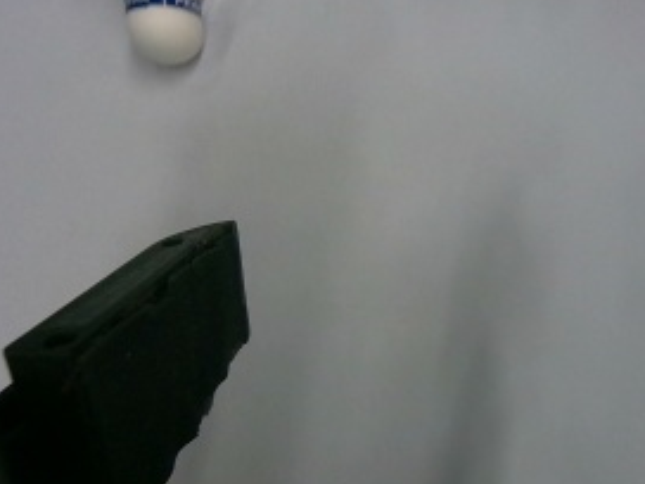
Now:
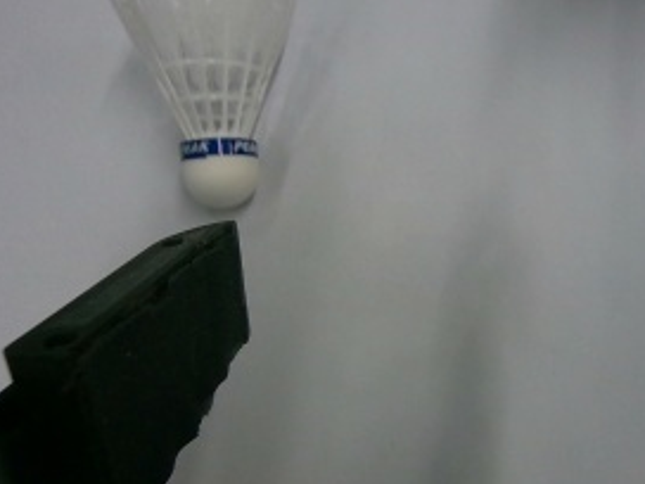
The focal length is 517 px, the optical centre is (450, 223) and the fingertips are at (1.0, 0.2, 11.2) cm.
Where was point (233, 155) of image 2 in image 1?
[176, 8]
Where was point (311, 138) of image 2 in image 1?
[256, 11]
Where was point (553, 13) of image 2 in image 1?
out of view
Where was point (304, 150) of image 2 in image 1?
[250, 22]
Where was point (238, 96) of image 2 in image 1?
out of view
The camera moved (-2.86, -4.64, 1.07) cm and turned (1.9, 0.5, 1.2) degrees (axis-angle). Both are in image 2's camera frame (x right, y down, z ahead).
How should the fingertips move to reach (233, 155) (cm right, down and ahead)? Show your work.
Match in image 1: (176, 8)
Lens distortion: small
Corrected for the turn = (176, 8) rotated by (-1.9, -0.5, -1.2) degrees = (170, 33)
Shift in y = 33 − 155 = -122 px
Pixels from centre = 33 − 223 = -190 px
Depth = (focal length × move down − pixels from centre × move ahead) / shift = (517 × (-4.64) − (-190) × 1.07) / (-122) = (-2398.88 − (-203.3)) / (-122) = -2195.58 / (-122) = 18.0 cm
Right of the camera = (x − centre x) × depth / focal length = (233 − 450) × 18.0 / 517 = -7.6 cm
Down from the camera = (y − centre y) × depth / focal length = (155 − 223) × 18.0 / 517 = -2.4 cm
From the fingertips = (right, down, depth) − fingertips = (-7.6, -2.4, 18.0) − (1.0, 0.2, 11.2) = (-8.6, -2.6, 6.8) cm
Between the fingers? no
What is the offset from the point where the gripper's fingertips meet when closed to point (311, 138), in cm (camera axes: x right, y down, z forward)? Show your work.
Match in image 1: (256, 11)
Lens distortion: small
Corrected for the turn = (256, 11) rotated by (-1.9, -0.5, -1.2) degrees = (249, 34)
Shift in y = 34 − 138 = -104 px
Pixels from centre = 34 − 223 = -189 px
Depth = (focal length × move down − pixels from centre × move ahead) / shift = (517 × (-4.64) − (-189) × 1.07) / (-104) = (-2398.88 − (-202.23)) / (-104) = -2196.65 / (-104) = 21.1 cm
Right of the camera = (x − centre x) × depth / focal length = (311 − 450) × 21.1 / 517 = -5.7 cm
Down from the camera = (y − centre y) × depth / focal length = (138 − 223) × 21.1 / 517 = -3.5 cm
From the fingertips = (right, down, depth) − fingertips = (-5.7, -3.5, 21.1) − (1.0, 0.2, 11.2) = (-6.7, -3.7, 9.9) cm
Between the fingers? no
